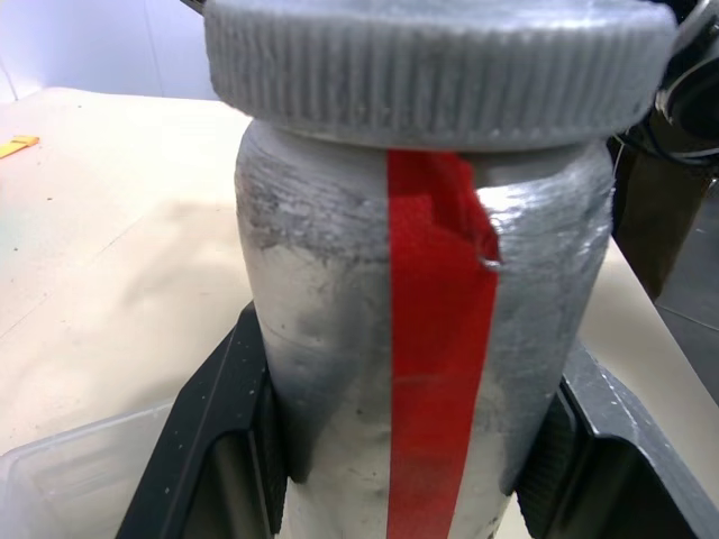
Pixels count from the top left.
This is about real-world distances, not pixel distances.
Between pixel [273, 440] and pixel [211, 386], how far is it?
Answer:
12 millimetres
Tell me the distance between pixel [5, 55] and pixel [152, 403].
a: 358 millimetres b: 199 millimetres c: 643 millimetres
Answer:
c
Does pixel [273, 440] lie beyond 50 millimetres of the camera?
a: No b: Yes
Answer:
b
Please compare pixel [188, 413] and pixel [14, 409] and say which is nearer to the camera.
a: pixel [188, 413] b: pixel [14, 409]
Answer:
a
